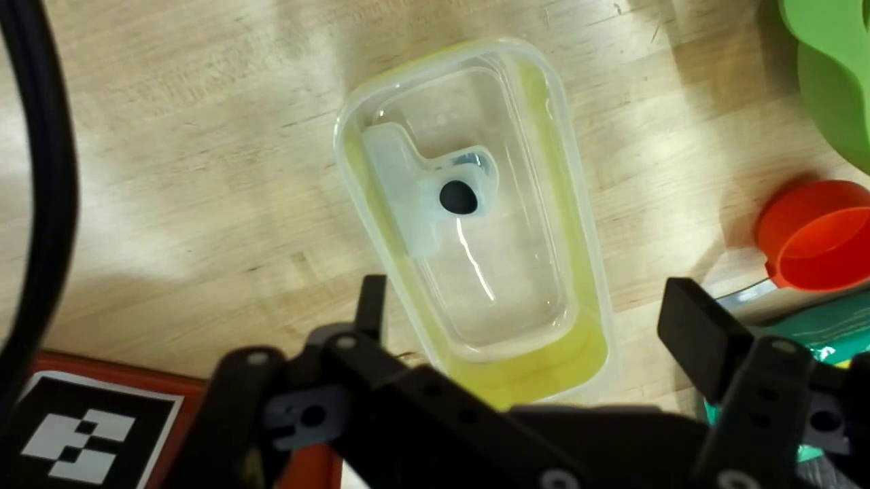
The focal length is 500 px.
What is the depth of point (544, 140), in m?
0.309
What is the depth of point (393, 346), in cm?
37.9
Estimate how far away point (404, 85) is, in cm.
28.4
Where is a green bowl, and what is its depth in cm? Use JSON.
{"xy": [826, 22], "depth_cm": 20.8}
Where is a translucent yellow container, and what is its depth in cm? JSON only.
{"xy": [457, 155], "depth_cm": 29.3}
